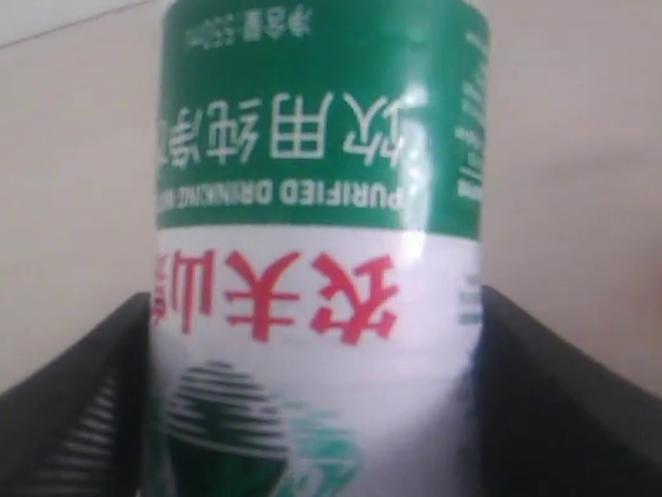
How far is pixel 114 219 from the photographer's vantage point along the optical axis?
49.2 centimetres

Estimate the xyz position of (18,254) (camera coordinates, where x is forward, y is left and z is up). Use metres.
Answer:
(0.505, 0.261, -0.005)

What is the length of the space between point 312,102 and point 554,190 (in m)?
0.372

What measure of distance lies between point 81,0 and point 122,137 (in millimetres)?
118

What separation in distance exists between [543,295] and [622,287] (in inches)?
1.91

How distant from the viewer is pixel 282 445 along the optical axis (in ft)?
0.294

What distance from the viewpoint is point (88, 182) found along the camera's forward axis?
503 mm

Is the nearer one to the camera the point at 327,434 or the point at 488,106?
the point at 327,434

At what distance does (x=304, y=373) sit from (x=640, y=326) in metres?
0.373

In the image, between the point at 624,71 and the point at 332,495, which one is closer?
the point at 332,495

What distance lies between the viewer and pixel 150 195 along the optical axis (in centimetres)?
48.9

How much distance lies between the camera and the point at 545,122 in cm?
43.4

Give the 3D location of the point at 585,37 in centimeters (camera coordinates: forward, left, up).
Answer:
(43.8, -18.0, 15.0)

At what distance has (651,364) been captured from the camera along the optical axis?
1.307 feet

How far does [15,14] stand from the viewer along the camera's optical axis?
1.624 ft

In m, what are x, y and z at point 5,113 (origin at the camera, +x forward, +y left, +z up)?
(0.531, 0.288, 0.119)

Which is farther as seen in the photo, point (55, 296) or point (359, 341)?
point (55, 296)

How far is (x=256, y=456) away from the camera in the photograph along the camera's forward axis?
9.0cm

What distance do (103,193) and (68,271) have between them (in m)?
0.069

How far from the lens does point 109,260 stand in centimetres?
48.7

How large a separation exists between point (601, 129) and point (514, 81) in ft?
0.223
